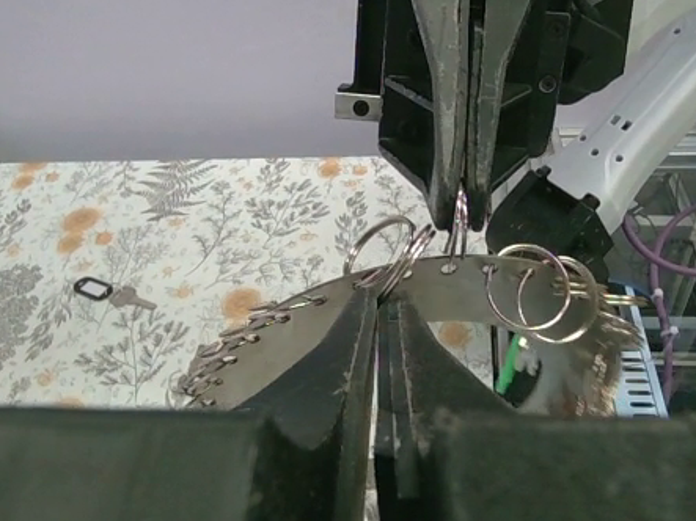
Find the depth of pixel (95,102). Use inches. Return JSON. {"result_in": 32.8}
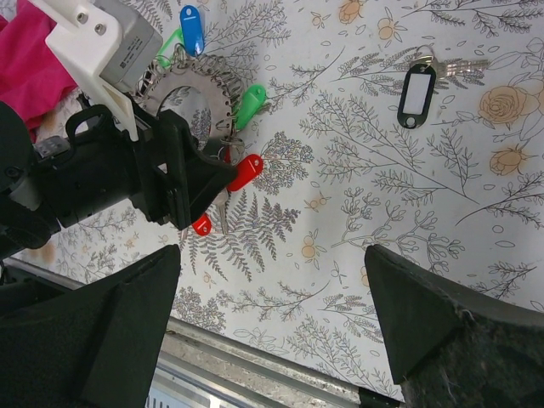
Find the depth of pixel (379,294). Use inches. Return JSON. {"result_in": 5.2}
